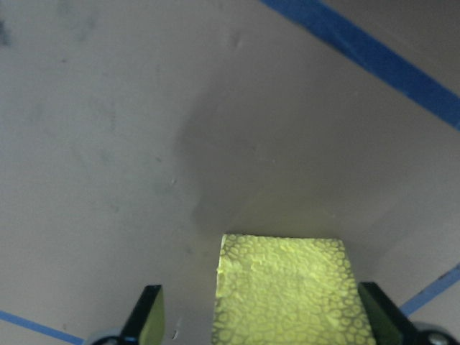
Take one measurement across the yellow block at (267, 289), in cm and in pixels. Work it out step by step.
Physical size ~ 5.9 cm
Edges: (216, 289), (356, 289)
Size in pixels = 356 - 216 = 140 px
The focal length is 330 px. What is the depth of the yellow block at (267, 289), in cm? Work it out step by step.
Depth = focal length * physical size / size in pixels = 330 * 5.9 / 140 = 13.9 cm
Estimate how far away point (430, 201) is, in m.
0.15
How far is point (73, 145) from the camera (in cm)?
14.3
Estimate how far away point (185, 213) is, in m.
0.16
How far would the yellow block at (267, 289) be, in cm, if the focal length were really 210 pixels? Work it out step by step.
Depth = focal length * physical size / size in pixels = 210 * 5.9 / 140 = 8.8 cm
